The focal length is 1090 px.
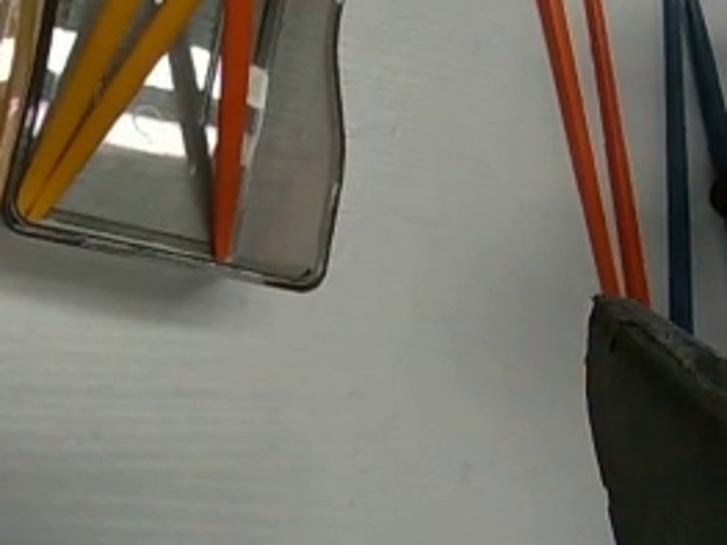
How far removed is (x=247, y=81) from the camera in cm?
30.0

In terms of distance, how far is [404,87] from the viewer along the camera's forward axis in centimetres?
35.4

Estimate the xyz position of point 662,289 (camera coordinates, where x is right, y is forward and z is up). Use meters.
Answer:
(0.108, 0.398, -0.006)

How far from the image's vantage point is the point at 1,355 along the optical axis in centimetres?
30.4

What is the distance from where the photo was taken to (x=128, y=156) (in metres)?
0.306

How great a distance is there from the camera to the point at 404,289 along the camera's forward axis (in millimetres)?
356

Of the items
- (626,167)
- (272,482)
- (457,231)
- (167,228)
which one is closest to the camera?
(167,228)

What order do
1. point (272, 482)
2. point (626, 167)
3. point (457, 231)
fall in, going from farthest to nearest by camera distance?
point (626, 167) > point (457, 231) > point (272, 482)

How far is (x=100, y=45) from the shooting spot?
286 mm

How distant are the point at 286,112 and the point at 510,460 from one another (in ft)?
0.489

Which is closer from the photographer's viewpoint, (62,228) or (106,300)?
(62,228)

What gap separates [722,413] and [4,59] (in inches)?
9.59

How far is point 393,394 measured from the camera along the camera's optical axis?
1.163 ft

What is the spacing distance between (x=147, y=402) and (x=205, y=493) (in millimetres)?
33

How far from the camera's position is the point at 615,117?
0.385 metres

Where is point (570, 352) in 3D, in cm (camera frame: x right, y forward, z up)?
(7.2, 38.2, -2.7)

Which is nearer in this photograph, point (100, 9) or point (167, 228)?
point (100, 9)

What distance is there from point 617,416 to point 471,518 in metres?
0.241

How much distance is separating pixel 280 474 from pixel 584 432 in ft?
0.369

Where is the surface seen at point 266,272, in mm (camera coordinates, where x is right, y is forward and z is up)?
(-25, 276, 0)

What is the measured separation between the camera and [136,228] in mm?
309

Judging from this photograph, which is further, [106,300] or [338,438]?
[338,438]

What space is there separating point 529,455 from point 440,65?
0.443 feet
